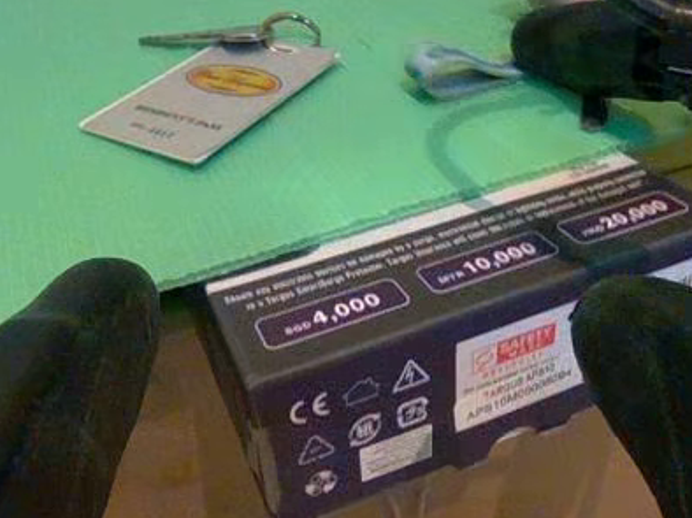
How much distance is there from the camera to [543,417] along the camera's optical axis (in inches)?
7.73

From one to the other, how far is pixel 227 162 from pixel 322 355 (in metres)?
0.08

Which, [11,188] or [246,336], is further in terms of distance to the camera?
[11,188]

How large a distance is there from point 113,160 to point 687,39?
0.524 feet

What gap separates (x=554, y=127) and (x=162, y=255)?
0.13 meters

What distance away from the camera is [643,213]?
0.19 metres

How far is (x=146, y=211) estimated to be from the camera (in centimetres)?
19.7

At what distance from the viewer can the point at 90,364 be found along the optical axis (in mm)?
77

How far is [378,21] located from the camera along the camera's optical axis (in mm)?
287

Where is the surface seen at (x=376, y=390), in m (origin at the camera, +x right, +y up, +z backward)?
(0.007, -0.030, -0.166)

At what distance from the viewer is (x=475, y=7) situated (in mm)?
294

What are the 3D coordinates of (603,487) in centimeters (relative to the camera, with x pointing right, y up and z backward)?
(16.1, -14.3, -45.2)

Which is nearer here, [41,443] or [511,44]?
[41,443]

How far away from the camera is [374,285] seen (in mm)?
174

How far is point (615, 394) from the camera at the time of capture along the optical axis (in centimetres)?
9.1

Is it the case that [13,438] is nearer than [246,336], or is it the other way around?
[13,438]

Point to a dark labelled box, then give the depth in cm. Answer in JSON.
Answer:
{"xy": [461, 348], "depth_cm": 17.0}

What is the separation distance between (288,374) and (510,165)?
0.324ft
